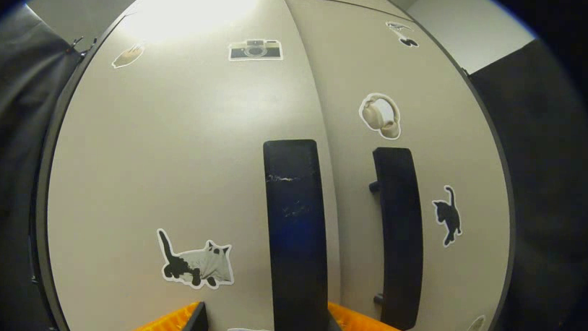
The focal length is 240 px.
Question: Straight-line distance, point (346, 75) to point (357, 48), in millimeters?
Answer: Straight line: 64 millimeters.

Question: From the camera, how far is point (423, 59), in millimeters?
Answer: Around 249 millimeters.

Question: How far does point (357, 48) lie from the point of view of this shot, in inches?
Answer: Estimated at 9.1 inches.

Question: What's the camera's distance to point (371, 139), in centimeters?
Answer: The depth is 18.4 centimeters.

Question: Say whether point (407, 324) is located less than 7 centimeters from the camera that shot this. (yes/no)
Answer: no

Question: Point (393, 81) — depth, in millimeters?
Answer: Point (393, 81) sits about 216 millimeters away.

